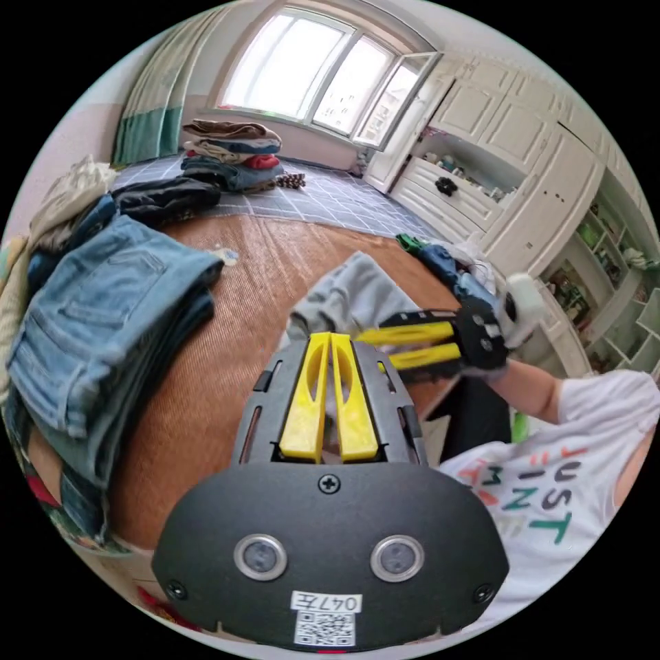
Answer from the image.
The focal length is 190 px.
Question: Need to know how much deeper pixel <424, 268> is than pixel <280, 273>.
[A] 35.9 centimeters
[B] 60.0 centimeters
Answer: B

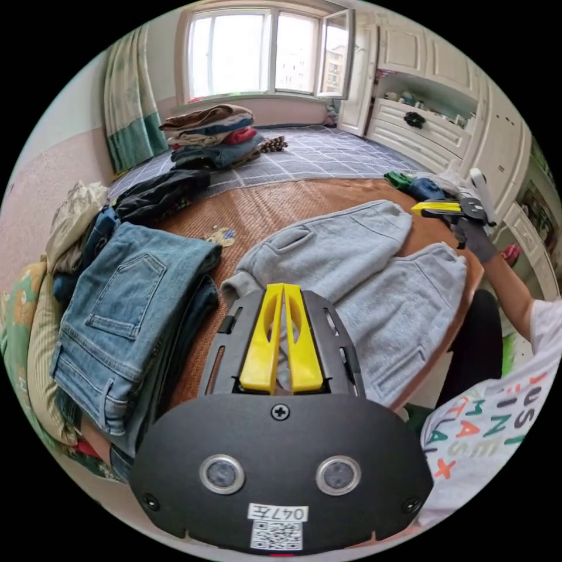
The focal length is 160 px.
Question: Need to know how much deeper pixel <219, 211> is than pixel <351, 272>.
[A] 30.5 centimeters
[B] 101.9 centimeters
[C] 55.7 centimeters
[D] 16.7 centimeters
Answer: D

